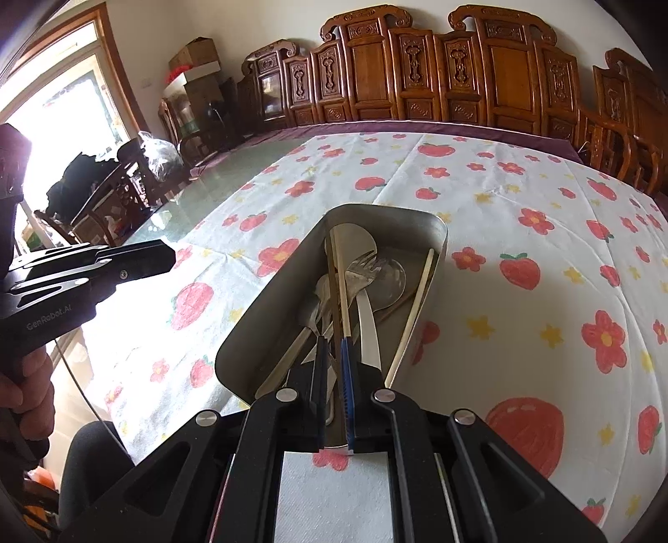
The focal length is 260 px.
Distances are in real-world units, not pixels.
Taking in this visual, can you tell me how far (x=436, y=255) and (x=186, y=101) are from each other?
6.391 feet

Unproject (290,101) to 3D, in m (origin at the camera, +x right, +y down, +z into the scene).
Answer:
(-0.264, -1.125, 1.305)

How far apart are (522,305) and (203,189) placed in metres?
0.750

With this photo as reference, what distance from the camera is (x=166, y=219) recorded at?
0.563m

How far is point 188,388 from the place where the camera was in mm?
213

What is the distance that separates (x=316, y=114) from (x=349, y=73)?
0.332 m

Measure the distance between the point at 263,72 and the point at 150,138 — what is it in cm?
94.5

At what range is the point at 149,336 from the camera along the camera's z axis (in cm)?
27.8

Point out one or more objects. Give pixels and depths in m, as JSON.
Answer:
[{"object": "tray", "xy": [267, 309], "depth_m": 0.208}]

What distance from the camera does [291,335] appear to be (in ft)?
0.750

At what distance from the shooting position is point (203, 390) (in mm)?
209

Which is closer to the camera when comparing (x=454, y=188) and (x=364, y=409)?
(x=364, y=409)

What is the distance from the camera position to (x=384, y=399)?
77mm

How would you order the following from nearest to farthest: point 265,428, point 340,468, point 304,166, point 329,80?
point 265,428 < point 340,468 < point 304,166 < point 329,80

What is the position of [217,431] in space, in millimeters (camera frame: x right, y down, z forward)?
(-35, 45, 62)

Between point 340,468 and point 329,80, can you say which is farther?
point 329,80

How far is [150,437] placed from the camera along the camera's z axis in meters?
0.178

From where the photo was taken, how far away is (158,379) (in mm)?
227
